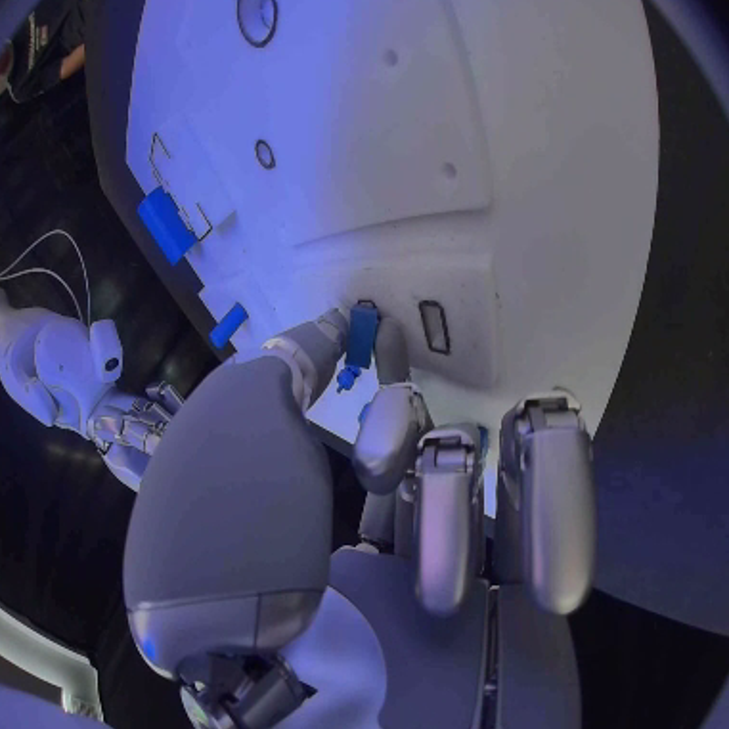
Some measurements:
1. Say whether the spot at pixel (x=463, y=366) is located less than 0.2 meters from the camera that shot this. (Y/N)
Y
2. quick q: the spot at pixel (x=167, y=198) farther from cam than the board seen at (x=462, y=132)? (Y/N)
Y
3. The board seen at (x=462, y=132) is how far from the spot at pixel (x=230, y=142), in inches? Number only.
4.8
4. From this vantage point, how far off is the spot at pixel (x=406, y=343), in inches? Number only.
5.1
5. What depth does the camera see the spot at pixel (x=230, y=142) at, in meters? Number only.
0.114
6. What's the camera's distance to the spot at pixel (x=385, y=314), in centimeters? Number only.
12.8
